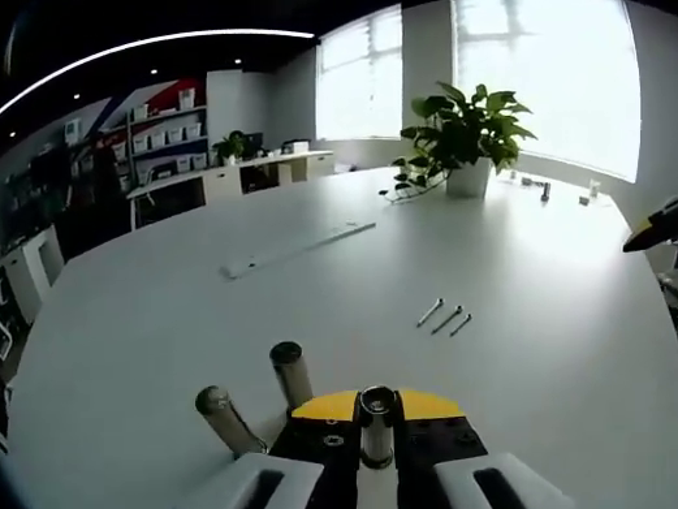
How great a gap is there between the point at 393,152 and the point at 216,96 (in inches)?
142.41

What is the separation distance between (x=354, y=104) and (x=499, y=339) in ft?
12.32

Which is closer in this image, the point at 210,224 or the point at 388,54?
the point at 210,224

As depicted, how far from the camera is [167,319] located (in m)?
0.28

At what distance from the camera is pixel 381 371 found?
206 millimetres

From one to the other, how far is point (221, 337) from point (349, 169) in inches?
141.32

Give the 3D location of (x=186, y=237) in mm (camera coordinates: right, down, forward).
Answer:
(-351, -43, 566)

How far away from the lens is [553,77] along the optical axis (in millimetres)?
1397

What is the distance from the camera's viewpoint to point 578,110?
134.2cm

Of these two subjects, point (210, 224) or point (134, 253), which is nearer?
point (134, 253)

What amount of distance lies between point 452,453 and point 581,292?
1.199 feet

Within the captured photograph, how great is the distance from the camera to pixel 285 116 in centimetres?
456.5

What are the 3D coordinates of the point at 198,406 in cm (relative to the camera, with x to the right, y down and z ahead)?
(-7.4, 7.5, 11.2)

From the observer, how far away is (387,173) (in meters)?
1.18

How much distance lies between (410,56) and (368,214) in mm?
2755

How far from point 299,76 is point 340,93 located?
114.7 cm

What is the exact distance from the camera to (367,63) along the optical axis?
2.94 metres

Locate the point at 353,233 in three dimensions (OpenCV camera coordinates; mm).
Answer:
(26, -38, 500)

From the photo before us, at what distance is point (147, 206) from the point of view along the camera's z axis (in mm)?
3345

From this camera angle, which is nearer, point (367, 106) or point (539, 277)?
point (539, 277)

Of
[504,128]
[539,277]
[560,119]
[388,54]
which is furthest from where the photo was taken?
[388,54]

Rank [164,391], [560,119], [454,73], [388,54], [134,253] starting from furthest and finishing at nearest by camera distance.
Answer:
1. [388,54]
2. [454,73]
3. [560,119]
4. [134,253]
5. [164,391]

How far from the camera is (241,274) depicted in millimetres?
380
